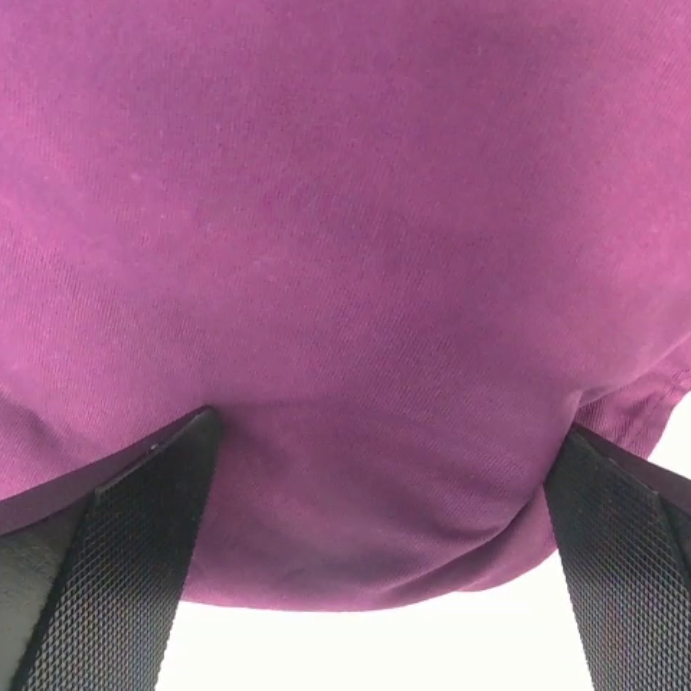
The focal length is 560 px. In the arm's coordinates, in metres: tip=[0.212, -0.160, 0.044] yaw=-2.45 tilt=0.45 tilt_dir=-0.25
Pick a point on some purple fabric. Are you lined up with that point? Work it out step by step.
Purple fabric: at (418, 236)
Spot straight below the gripper: (376, 426)
Offset right in the picture: about 0.011 m
Offset up in the picture: about 0.054 m
Picture right, in the arm's axes = (cos(yaw), sin(yaw)) = (cos(-2.45), sin(-2.45)) = (-0.770, -0.638)
Picture up, in the arm's axes = (-sin(yaw), cos(yaw)) = (0.638, -0.770)
Move = offset right * picture right + offset up * picture up = 0.011 * (-0.770, -0.638) + 0.054 * (0.638, -0.770) = (0.026, -0.049) m
Goal = tip + move = (0.212, -0.160) + (0.026, -0.049) = (0.238, -0.209) m
Length of the move = sqrt(0.026^2 + (-0.049)^2) = 0.055 m
Lined up (within 0.02 m)? 0.055 >= 0.02, so no
